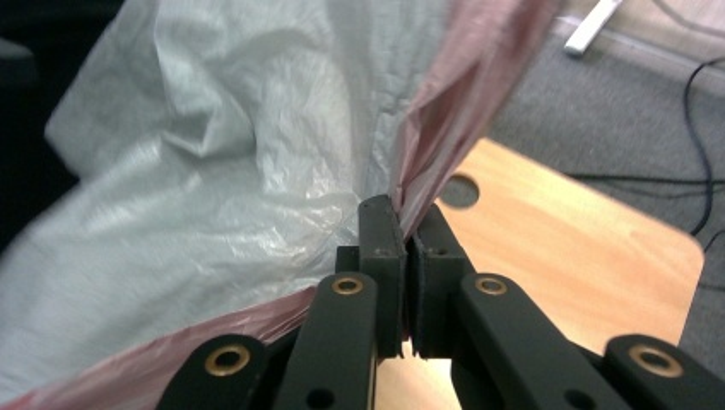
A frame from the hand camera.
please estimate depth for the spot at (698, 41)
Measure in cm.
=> Approximately 137.1 centimetres.
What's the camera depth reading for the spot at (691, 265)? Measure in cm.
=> Approximately 38.2 centimetres.
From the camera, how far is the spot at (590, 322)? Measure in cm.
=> Approximately 36.2 centimetres.
